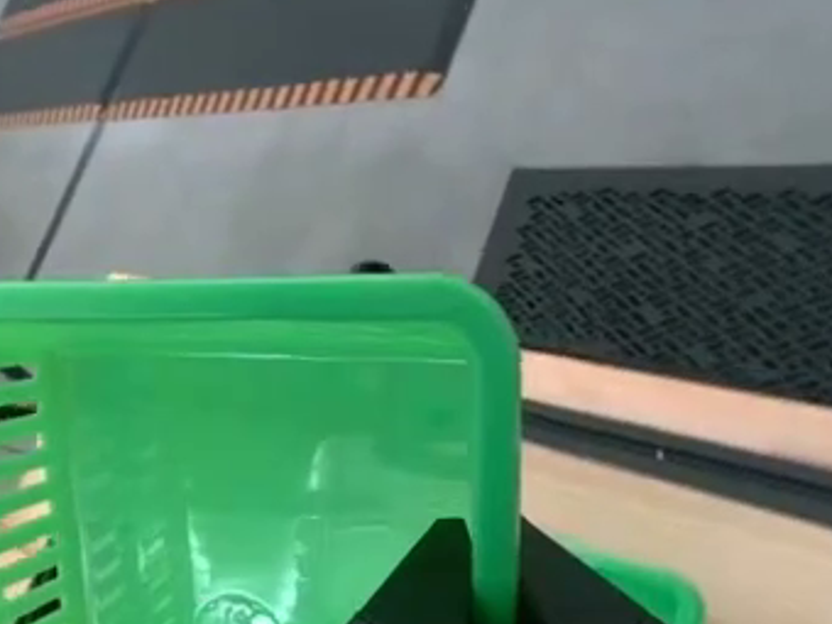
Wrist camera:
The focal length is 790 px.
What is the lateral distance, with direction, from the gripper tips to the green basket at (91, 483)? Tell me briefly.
Roughly 0.074 meters to the left.
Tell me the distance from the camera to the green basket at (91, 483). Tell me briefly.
0.164 meters, roughly.
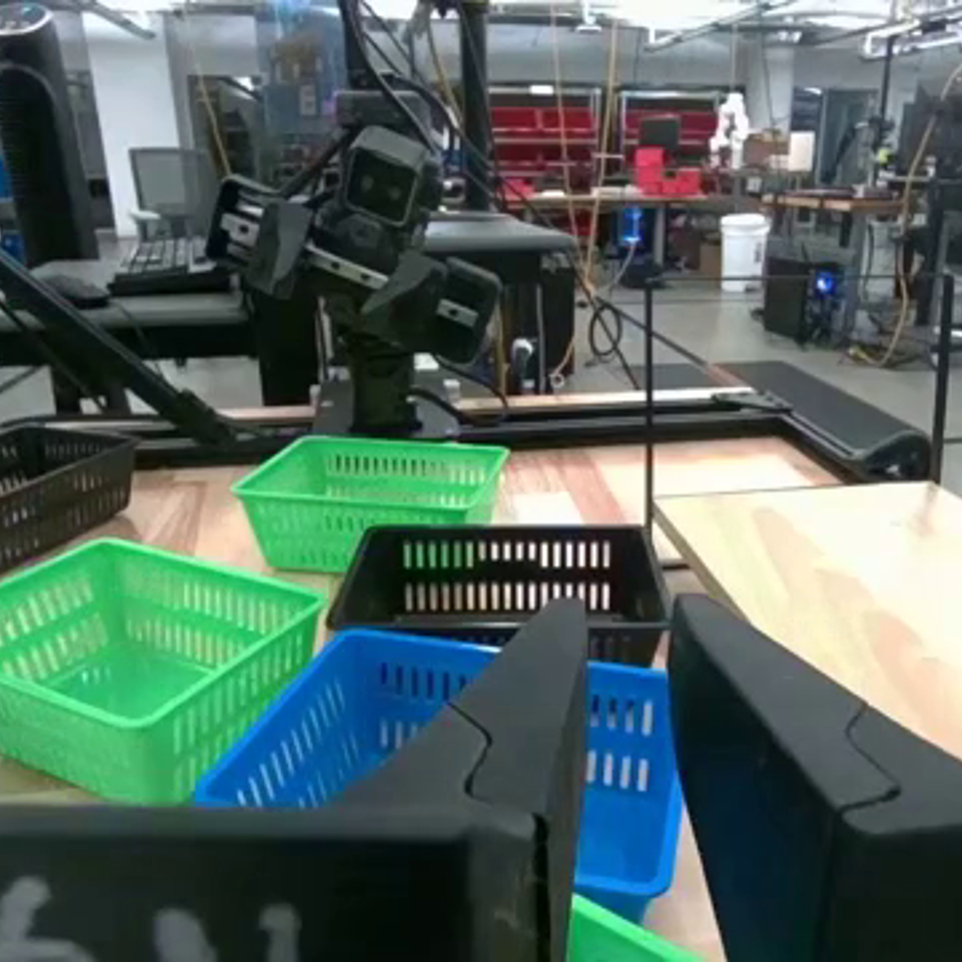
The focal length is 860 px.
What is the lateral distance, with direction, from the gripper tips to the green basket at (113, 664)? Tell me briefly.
Roughly 0.235 meters to the left.
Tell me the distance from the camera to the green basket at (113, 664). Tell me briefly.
0.446 meters, roughly.
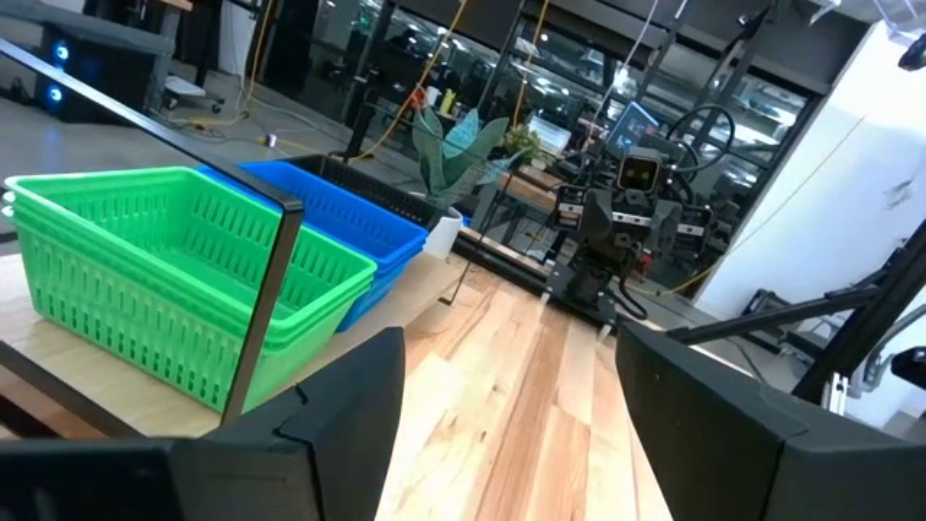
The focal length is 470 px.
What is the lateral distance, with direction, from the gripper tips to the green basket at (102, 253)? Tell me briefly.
Roughly 0.179 meters to the left.
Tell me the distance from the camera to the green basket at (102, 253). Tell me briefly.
0.214 meters, roughly.
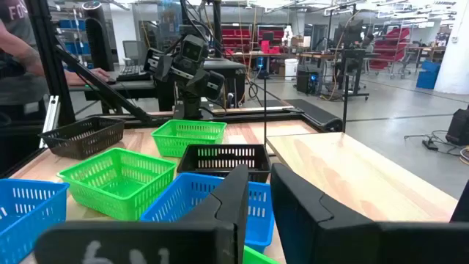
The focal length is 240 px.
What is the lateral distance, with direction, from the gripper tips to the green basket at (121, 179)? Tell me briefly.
Roughly 0.234 meters to the left.
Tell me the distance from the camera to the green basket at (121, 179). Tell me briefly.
0.456 meters, roughly.
